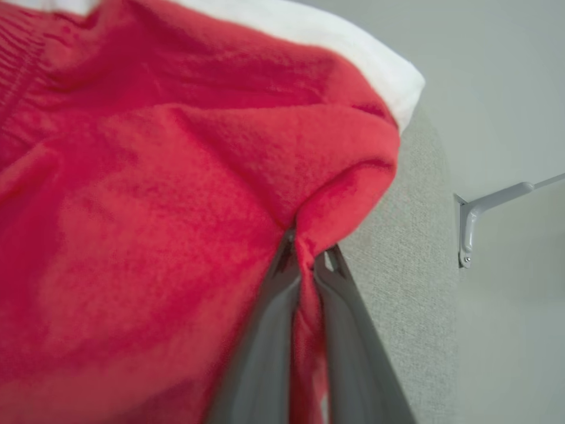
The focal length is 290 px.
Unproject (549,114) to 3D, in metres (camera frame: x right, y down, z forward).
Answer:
(0.504, -0.184, 0.510)

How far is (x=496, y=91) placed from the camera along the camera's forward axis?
51.7cm

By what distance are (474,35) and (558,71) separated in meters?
0.17

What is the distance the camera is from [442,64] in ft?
1.68

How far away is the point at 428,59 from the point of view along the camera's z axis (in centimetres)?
50.7

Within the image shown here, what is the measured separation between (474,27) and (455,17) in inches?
1.46

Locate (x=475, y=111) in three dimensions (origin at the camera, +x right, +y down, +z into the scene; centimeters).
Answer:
(38.7, -20.3, 56.1)

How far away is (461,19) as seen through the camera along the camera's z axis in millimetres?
450

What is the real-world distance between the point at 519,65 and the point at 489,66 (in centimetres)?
4.7

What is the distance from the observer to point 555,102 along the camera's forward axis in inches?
19.40

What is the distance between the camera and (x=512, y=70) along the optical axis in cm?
48.2

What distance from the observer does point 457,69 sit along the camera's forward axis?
51.6 cm

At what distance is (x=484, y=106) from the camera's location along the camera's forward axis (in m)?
0.55

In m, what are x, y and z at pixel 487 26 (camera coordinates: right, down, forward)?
(0.336, -0.305, 0.450)

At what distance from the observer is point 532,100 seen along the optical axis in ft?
1.65
